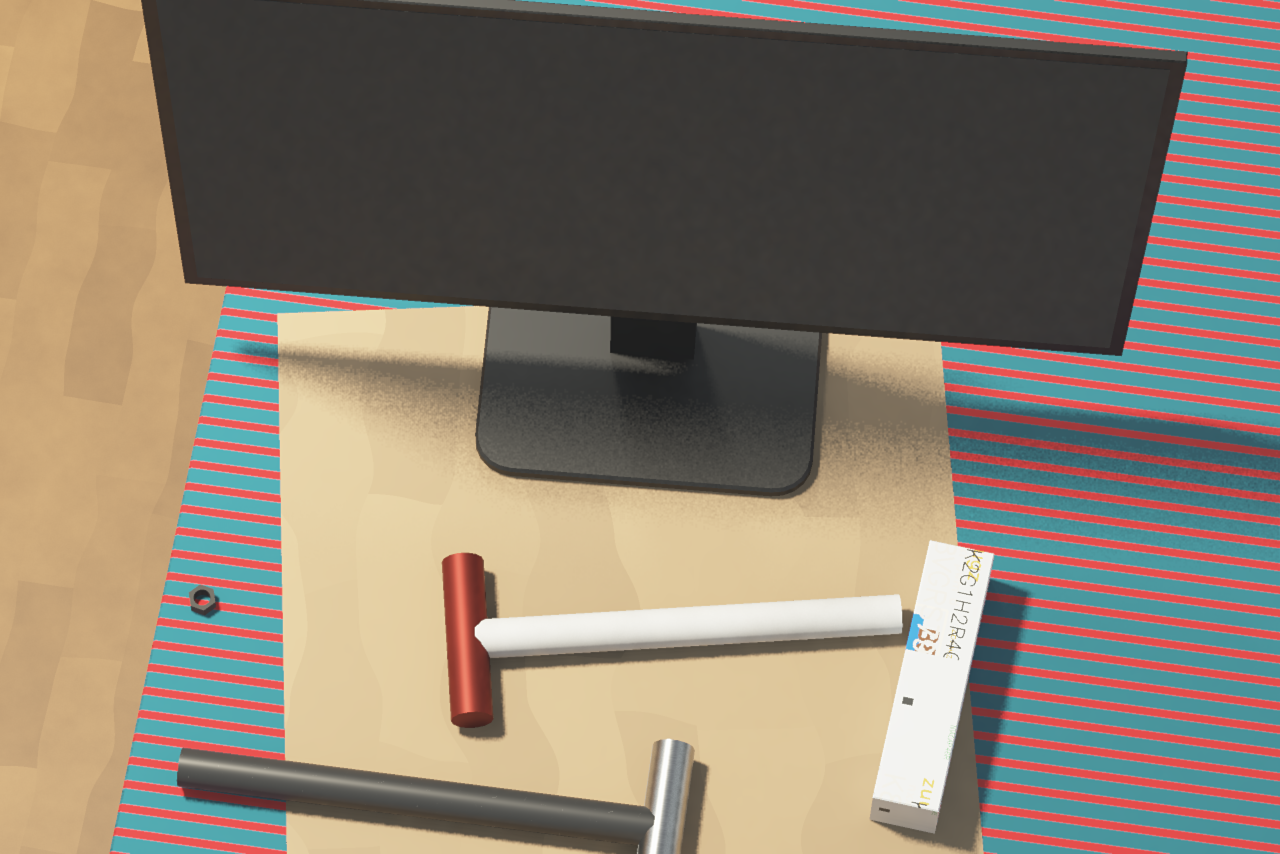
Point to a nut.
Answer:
(199, 592)

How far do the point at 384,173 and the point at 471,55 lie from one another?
16.1cm

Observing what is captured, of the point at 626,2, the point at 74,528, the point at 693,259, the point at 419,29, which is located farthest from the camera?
the point at 74,528

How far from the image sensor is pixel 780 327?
122.89 inches

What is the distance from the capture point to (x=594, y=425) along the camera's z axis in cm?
317.2

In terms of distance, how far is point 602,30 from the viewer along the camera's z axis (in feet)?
9.20

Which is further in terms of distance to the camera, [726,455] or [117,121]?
[117,121]

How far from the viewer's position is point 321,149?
2.96 m

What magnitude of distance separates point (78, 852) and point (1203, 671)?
126.2 cm

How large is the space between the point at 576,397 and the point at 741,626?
199mm

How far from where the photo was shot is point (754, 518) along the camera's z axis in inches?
124.21

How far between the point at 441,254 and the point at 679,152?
0.701ft

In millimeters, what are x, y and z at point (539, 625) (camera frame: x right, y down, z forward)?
(-64, 126, 3092)

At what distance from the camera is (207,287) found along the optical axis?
4278 millimetres

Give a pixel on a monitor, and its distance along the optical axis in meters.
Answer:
(663, 202), 2.983 meters

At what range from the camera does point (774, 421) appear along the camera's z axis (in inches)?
124.98

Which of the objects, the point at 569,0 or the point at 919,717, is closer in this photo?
the point at 919,717

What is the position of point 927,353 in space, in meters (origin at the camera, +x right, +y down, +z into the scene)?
(0.189, -0.048, 3.209)

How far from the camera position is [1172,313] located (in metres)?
3.22
